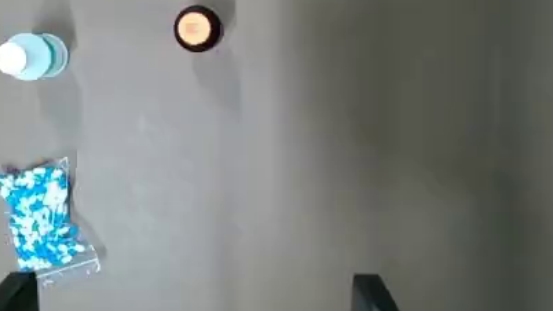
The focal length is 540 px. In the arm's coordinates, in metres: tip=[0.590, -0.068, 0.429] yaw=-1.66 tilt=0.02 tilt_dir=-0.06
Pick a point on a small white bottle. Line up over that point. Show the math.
Small white bottle: pixel (29, 57)
Where the gripper would land: (226, 115)
Offset right in the image ≈ -0.181 m
Offset up in the image ≈ 0.064 m
Image right, in the arm's axes = (cos(yaw), sin(yaw)) = (cos(-1.66), sin(-1.66)) = (-0.089, -0.996)
Image up, in the arm's axes = (-sin(yaw), cos(yaw)) = (0.996, -0.089)
Move = offset right × image right + offset up × image up = -0.181 × (-0.089, -0.996) + 0.064 × (0.996, -0.089) = (0.080, 0.175) m
Goal = tip + move = (0.590, -0.068) + (0.080, 0.175) = (0.670, 0.107) m
Length of the move = √(0.080² + 0.175²) = 0.192 m
Lined up before moving (within 0.02 m)? 0.192 ≥ 0.02, so no
